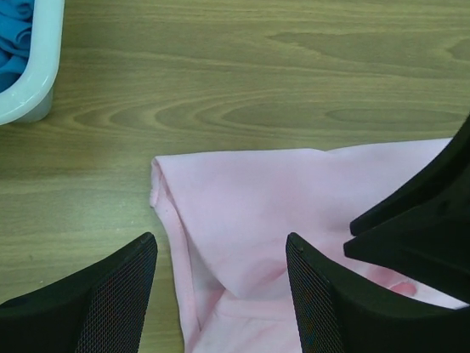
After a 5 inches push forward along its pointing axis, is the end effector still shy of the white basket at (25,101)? no
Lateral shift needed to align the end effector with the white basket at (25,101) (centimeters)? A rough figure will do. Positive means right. -9
